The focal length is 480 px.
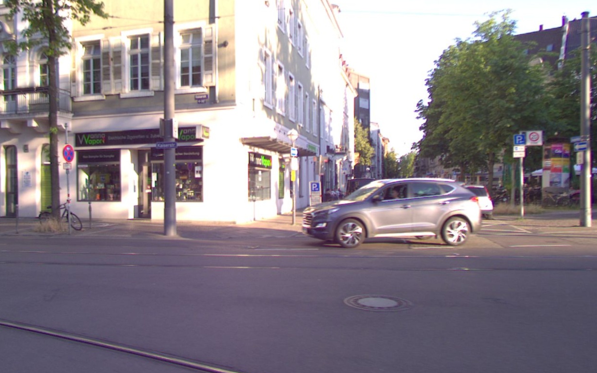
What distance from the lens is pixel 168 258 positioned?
33.3 feet

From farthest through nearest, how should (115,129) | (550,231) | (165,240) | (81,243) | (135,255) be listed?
(115,129)
(550,231)
(165,240)
(81,243)
(135,255)

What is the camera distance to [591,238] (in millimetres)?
15121

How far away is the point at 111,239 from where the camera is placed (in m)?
14.1

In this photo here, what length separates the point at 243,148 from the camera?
63.6 ft

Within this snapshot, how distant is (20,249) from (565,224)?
19685 millimetres

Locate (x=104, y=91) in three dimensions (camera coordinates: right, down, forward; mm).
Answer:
(-8206, -3912, 19492)

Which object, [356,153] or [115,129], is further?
[356,153]

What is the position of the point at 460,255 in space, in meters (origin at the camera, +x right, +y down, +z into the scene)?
(3.42, 1.45, 10.83)

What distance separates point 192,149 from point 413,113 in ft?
118

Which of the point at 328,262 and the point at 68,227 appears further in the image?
the point at 68,227

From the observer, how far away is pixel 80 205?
19.8 metres

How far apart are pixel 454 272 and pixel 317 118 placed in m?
30.4

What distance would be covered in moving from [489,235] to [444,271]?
4293 mm

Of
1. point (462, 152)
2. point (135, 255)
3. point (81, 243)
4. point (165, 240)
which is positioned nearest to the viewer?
point (135, 255)

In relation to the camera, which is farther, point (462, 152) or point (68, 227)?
point (462, 152)

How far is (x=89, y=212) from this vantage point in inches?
775

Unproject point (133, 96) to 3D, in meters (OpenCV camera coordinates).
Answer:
(-6.85, -3.62, 19.26)

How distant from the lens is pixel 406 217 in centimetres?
1196

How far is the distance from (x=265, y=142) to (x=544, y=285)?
12.7 metres

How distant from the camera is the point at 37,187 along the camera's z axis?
20478 millimetres

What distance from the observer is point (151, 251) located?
442 inches

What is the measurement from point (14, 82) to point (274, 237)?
1463 centimetres
